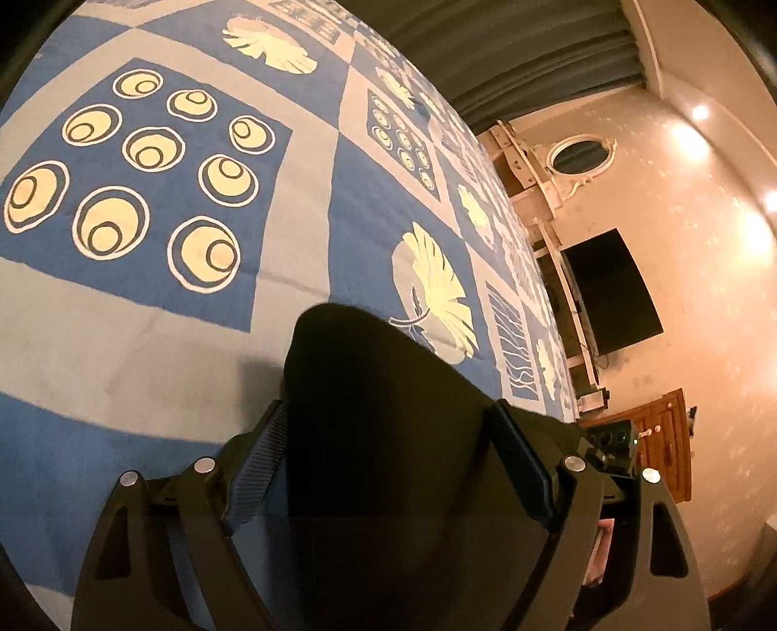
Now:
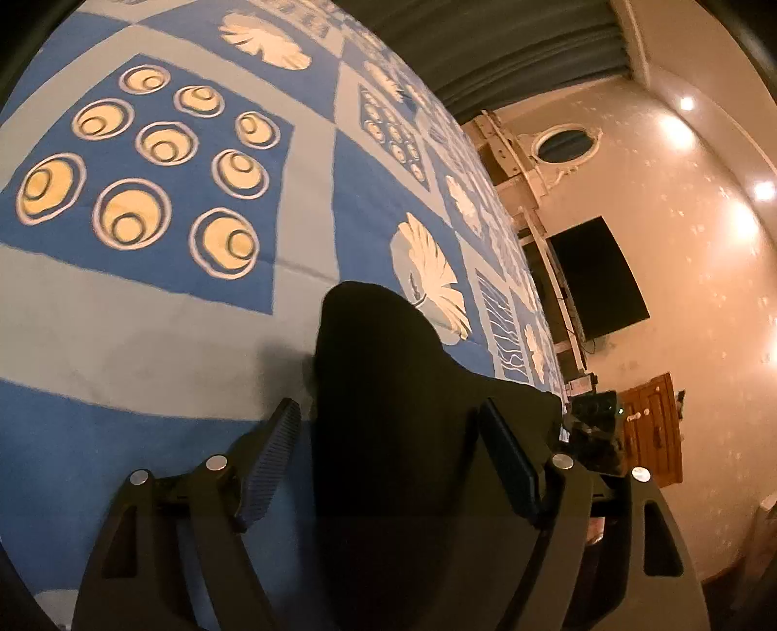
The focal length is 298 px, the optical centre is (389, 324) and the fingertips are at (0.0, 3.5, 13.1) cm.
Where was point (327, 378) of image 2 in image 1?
[301, 396]
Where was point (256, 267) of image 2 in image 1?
[236, 280]
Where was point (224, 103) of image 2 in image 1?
[218, 107]
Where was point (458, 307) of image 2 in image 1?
[465, 322]
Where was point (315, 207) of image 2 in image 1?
[309, 215]
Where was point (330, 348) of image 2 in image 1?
[306, 369]
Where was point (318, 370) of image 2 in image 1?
[289, 391]
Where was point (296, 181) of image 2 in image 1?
[289, 187]
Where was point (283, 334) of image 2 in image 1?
[259, 352]
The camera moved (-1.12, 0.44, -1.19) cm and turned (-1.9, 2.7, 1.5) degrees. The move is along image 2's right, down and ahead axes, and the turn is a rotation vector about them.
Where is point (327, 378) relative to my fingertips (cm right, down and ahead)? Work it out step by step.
In image 1: (301, 396)
Lens distortion: small
Without the rotation = (301, 396) rotated by (1.9, -2.7, -1.5) degrees = (288, 389)
Parallax in x = 288 − 327 = -39 px
Pixels from centre = 288 − 389 = -101 px
Depth = (focal length × move right − pixels from centre × move ahead) ÷ parallax = (298 × (-1.12) − (-101) × (-1.19)) ÷ (-39) = (-333.76 − 120.19) ÷ (-39) = -453.95 ÷ (-39) = 11.6 cm
Right of the camera = (x − centre x) × depth ÷ focal length = (327 − 389) × 11.6 ÷ 298 = -2.4 cm
Down from the camera = (y − centre y) × depth ÷ focal length = (378 − 324) × 11.6 ÷ 298 = 2.1 cm
From the fingertips = (right, down, depth) − fingertips = (-2.4, 2.1, 11.6) − (0.0, 3.5, 13.1) = (-2.4, -1.4, -1.5) cm
Is that point where the fingertips would close? maybe
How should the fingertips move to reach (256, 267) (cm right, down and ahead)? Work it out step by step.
In image 1: (236, 280)
Lens distortion: too large to triangulate
Estimated depth ≈ 11.9 cm
Right of the camera ≈ -5.8 cm
Down from the camera ≈ -2.5 cm
From the fingertips = (right, down, depth) − fingertips = (-5.8, -2.5, 11.9) − (0.0, 3.5, 13.1) = (-5.8, -6.0, -1.2) cm
Is that point where the fingertips would close? no
